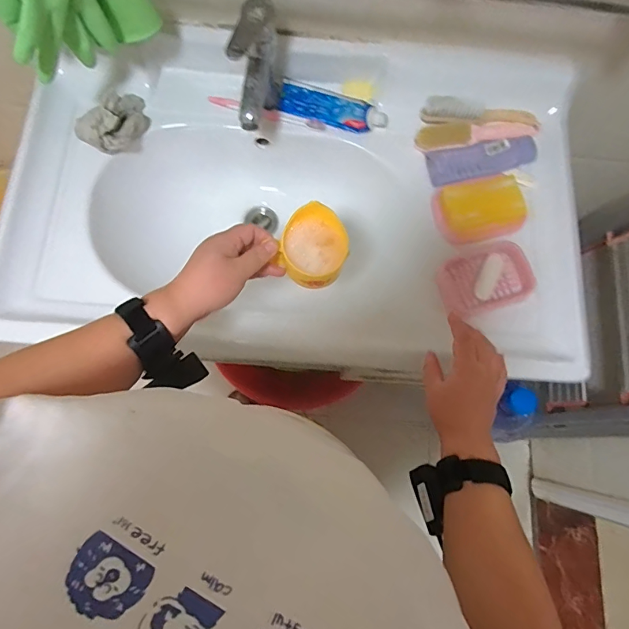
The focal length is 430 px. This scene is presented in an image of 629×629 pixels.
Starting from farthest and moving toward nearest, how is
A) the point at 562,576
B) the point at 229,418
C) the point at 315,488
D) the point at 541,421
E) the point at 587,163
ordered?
the point at 562,576, the point at 541,421, the point at 587,163, the point at 229,418, the point at 315,488

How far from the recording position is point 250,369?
3.576 feet

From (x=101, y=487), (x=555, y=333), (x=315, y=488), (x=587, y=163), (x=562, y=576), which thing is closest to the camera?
(x=101, y=487)

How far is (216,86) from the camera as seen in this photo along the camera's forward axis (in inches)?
27.10

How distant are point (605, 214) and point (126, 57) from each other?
98.6 cm

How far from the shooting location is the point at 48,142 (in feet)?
2.037

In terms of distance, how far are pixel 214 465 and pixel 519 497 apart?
1.308 meters

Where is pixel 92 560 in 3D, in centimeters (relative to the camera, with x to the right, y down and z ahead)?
(-9.1, 10.1, 17.6)

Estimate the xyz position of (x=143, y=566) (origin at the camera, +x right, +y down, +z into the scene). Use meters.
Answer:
(-0.073, 0.107, 0.181)

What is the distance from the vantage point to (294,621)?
18.1 centimetres

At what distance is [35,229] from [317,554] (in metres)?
0.581

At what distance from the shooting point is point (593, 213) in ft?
3.188

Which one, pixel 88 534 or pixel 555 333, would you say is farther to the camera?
pixel 555 333

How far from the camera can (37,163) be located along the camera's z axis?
1.984 ft

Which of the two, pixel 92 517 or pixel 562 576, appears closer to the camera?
pixel 92 517

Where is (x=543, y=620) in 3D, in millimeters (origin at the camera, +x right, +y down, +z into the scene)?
(163, 219, 305)

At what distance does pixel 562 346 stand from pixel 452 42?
45.2 centimetres

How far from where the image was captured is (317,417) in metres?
1.407

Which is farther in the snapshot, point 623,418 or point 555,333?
point 623,418

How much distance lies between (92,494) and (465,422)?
0.348 metres

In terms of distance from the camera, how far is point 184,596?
17.7cm

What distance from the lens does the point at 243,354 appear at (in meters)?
0.562

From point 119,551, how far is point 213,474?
0.215 feet
